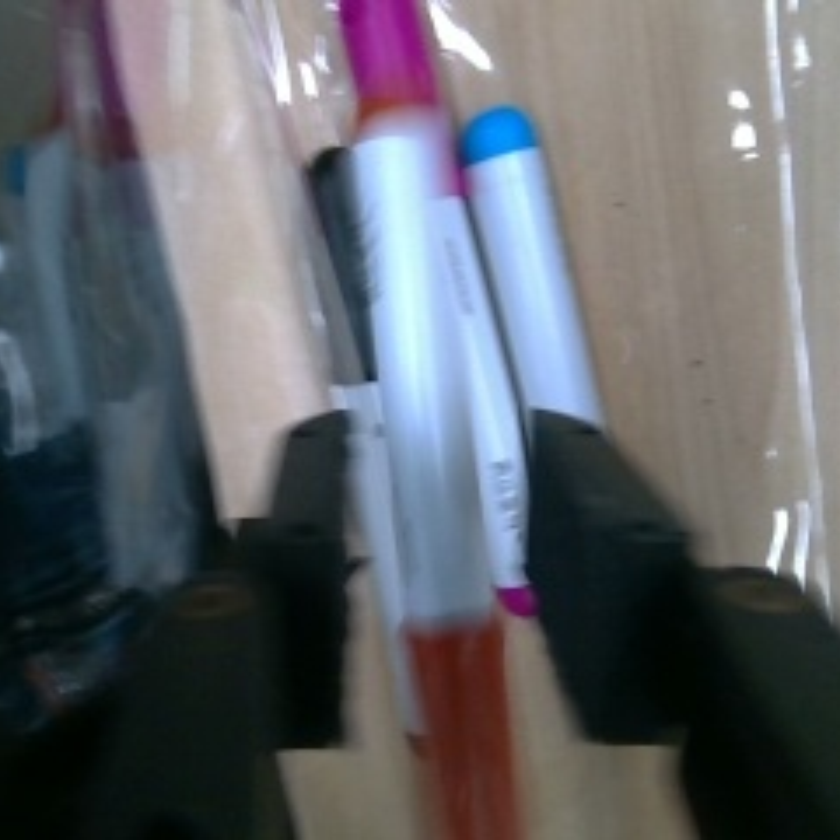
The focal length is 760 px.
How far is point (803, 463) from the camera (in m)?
0.160
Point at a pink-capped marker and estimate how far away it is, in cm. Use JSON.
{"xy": [414, 295], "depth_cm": 14.7}
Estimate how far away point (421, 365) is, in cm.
14.8
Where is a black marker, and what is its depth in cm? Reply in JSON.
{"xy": [334, 229], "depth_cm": 15.2}
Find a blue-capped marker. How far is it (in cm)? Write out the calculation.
Position in the image: (533, 264)
Edges: (491, 279), (566, 261)
Size in the image = √((566 - 491)² + (279 - 261)²) = 77 px
Physical size ≈ 1.5 cm
Depth = focal length × physical size / size in the image = 760 × 1.5 / 77 = 14.8 cm
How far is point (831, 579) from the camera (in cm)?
16.4
